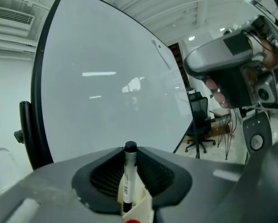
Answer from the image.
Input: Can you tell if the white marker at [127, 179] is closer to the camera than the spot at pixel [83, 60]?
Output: yes
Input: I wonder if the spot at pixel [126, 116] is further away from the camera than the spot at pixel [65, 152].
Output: yes
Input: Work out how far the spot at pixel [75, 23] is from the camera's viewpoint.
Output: Looks like 0.154 m.
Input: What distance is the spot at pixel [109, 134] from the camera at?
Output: About 0.206 m.
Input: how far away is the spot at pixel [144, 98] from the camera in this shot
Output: The depth is 0.344 m.
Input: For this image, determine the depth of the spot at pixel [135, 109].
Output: The depth is 0.297 m.
